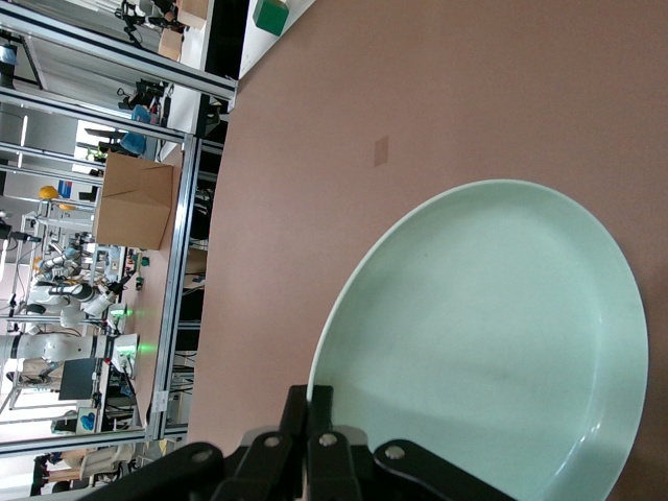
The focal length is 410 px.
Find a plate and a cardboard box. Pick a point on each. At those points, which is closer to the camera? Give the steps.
Plate: pixel (483, 339), depth ≈ 16.9 cm
Cardboard box: pixel (133, 211), depth ≈ 161.8 cm
Depths: 16.9 < 161.8
Closer to the camera: plate
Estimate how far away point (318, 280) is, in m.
0.51
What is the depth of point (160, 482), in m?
0.10
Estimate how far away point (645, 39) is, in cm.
22.0
